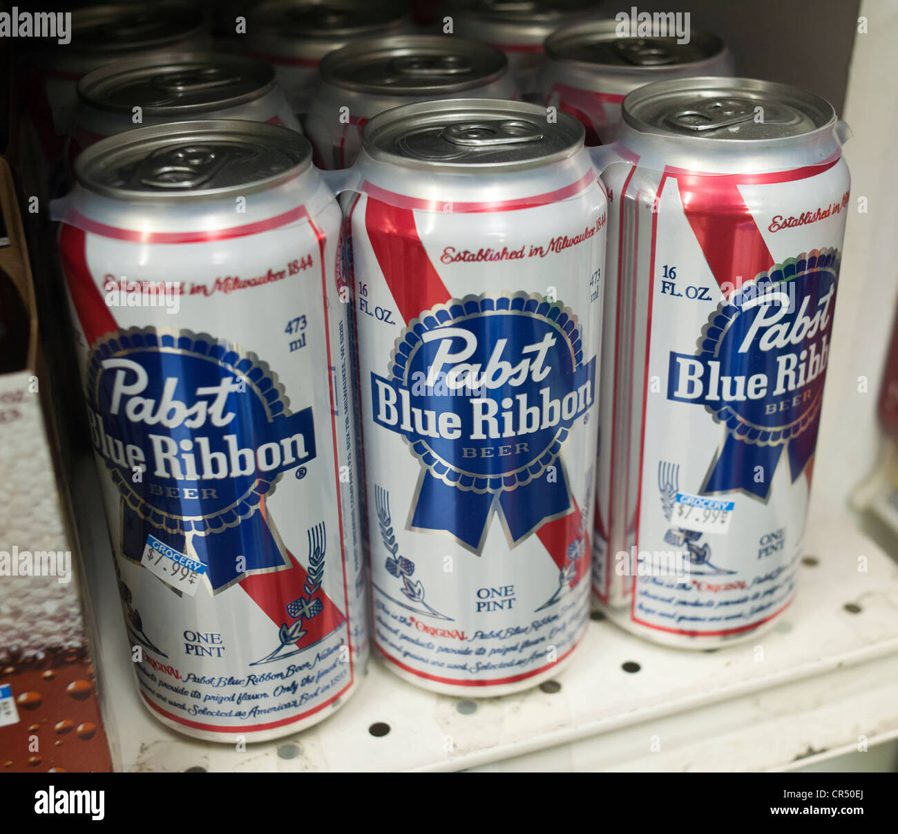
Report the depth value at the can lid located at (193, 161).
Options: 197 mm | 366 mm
366 mm
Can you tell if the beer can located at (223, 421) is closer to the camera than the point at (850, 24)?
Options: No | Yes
Yes
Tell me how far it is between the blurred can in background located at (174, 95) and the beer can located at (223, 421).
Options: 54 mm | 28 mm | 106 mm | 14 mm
106 mm
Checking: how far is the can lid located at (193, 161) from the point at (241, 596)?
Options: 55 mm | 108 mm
108 mm
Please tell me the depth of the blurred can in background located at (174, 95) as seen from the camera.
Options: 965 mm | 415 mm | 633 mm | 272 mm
415 mm
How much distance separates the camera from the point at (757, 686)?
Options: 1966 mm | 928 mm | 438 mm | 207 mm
438 mm
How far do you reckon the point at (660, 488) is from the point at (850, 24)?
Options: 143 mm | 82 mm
143 mm
